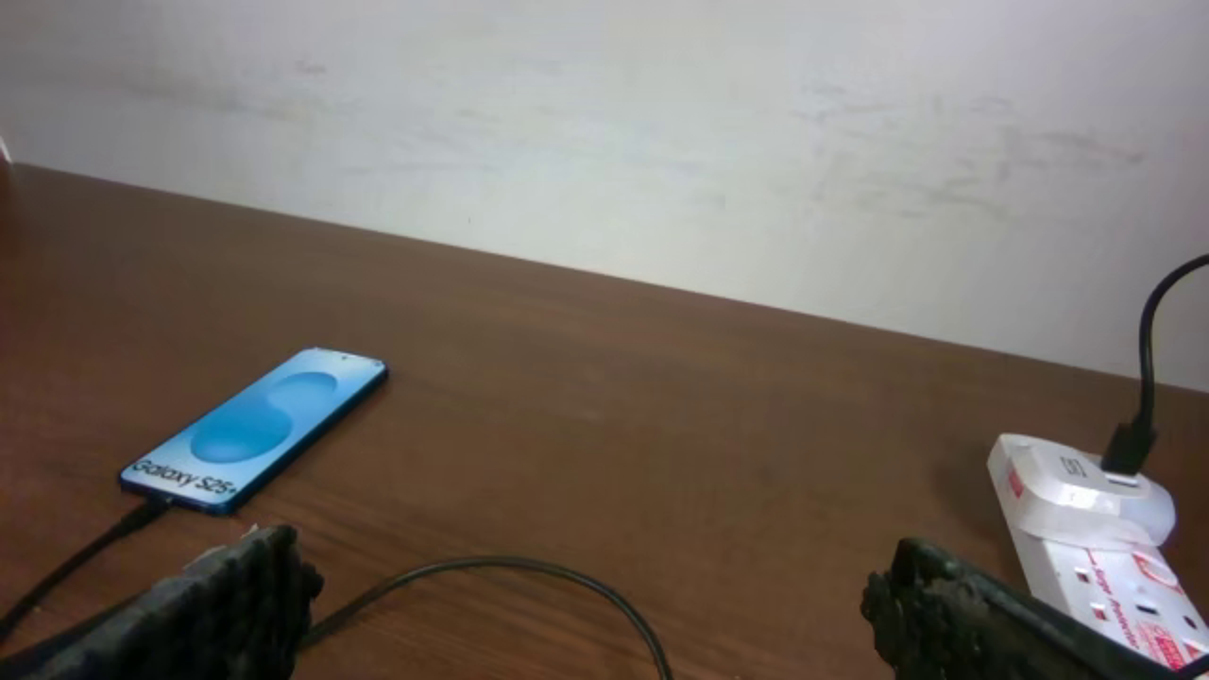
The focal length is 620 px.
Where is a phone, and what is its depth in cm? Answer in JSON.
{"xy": [208, 469], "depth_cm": 34.2}
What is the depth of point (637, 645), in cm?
27.8
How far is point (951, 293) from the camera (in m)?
0.565
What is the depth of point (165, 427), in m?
0.385
